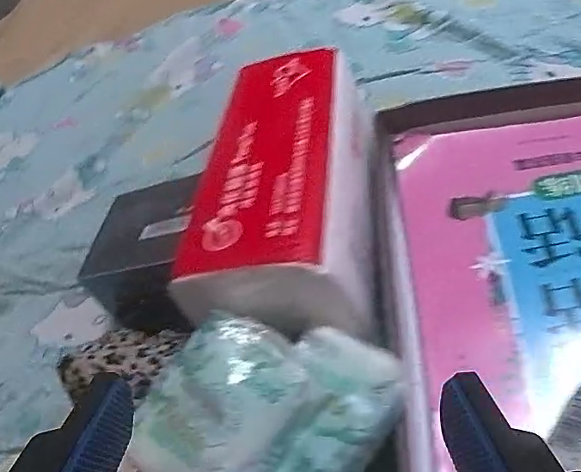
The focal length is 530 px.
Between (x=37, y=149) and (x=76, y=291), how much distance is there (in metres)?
0.235

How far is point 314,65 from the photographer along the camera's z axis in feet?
1.013

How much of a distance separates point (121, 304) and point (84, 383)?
0.077 metres

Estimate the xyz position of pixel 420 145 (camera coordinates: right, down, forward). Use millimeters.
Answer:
(84, -58, 332)

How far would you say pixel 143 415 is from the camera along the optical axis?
20.2cm

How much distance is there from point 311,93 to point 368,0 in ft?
0.915

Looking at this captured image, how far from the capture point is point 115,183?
43.8 centimetres

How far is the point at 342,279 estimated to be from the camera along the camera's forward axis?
216 millimetres

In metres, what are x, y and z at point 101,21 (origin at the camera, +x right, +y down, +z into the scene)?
(-0.276, -0.315, 0.700)

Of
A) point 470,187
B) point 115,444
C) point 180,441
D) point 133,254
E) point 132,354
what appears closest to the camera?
point 115,444

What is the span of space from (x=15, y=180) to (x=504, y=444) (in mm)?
532

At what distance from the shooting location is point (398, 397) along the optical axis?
19.3cm

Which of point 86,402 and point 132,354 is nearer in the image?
point 86,402

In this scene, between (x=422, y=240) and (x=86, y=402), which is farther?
(x=422, y=240)

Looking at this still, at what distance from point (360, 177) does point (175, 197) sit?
10.6cm

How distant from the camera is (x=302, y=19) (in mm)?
520

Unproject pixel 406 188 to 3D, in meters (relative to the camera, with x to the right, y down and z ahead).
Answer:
(0.071, -0.029, 0.318)

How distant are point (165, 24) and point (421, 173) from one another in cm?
43.1

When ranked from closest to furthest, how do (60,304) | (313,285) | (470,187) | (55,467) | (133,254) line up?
(55,467)
(313,285)
(133,254)
(470,187)
(60,304)

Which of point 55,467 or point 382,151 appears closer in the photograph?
point 55,467

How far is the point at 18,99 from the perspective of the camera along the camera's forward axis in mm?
623

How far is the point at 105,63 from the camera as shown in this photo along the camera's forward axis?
59.6 cm

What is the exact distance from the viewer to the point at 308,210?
0.225 m
